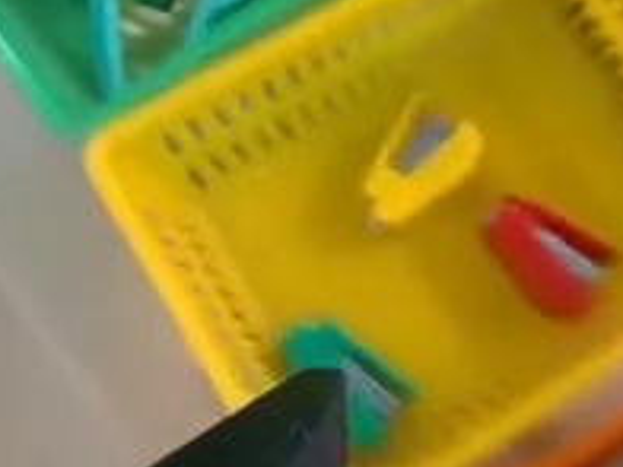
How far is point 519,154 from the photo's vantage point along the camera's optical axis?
30.8 cm

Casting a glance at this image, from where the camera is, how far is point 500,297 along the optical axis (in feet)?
0.985

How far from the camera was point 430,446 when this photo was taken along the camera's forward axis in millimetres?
272

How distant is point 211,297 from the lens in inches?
10.83

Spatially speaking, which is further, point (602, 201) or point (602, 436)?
point (602, 201)

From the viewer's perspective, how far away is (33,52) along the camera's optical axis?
27.9 cm

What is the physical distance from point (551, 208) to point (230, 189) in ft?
0.310

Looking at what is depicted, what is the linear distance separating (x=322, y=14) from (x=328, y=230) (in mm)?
71

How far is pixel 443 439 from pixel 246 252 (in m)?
0.082

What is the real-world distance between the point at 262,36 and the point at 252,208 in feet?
0.192

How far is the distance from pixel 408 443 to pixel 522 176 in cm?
8.6

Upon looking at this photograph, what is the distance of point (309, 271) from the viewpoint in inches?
12.03

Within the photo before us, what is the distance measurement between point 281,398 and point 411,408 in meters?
0.199

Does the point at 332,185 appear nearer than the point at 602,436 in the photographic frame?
No

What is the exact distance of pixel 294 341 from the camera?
0.289 meters

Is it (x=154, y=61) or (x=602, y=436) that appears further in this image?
(x=154, y=61)

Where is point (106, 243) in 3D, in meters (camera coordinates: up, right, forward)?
(-0.003, -0.057, 0.314)

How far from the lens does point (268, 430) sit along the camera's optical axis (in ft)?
0.298

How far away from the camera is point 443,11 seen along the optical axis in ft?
0.946

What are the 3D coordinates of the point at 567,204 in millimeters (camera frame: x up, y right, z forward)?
(9, 77, 303)

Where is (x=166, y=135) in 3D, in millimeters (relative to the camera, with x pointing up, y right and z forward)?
(25, -34, 269)
